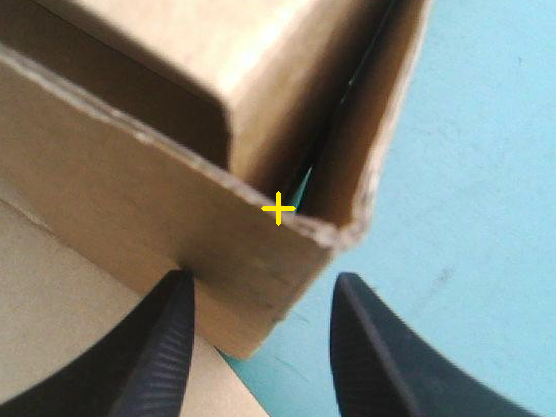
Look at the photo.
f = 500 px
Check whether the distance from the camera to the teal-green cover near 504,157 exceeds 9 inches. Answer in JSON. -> {"estimate": true}
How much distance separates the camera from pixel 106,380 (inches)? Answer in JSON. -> {"estimate_in": 2.9}
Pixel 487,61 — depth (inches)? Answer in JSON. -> {"estimate_in": 12.1}
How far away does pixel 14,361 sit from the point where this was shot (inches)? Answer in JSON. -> {"estimate_in": 8.6}
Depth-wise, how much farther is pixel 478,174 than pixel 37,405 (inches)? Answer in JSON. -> {"estimate_in": 8.7}
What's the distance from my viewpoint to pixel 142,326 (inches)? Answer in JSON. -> {"estimate_in": 3.6}
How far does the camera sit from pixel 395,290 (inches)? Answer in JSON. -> {"estimate_in": 10.3}
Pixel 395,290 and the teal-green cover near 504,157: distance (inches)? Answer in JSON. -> {"estimate_in": 4.1}
